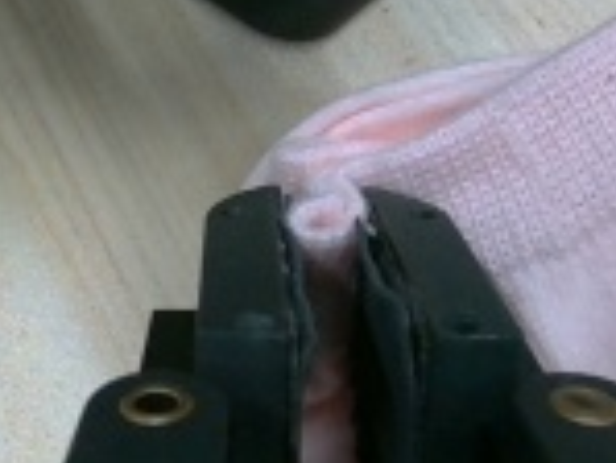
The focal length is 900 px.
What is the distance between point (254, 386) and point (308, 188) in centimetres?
3.2

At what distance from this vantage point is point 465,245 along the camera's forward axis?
0.086 m

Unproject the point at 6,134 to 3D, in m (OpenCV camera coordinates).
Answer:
(-0.046, -0.015, 0.135)

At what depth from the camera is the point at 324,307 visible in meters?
0.094

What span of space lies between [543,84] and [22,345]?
0.252 feet

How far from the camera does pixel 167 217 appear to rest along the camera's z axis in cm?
12.9

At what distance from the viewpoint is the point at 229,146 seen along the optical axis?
0.133 m

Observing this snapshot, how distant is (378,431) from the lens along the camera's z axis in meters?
0.085

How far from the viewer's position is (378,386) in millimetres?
84

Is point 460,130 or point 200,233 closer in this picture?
point 460,130

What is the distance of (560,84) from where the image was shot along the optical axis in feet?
0.320

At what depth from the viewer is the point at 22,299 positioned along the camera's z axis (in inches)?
4.96

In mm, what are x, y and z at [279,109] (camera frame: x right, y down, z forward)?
(-5, -18, 134)

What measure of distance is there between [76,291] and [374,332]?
57 mm

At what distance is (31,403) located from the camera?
0.397ft

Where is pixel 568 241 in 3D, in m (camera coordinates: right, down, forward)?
(0.027, 0.001, 0.096)

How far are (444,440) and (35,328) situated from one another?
0.071 m

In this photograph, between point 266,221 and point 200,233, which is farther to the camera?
point 200,233

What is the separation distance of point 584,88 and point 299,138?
0.032 m
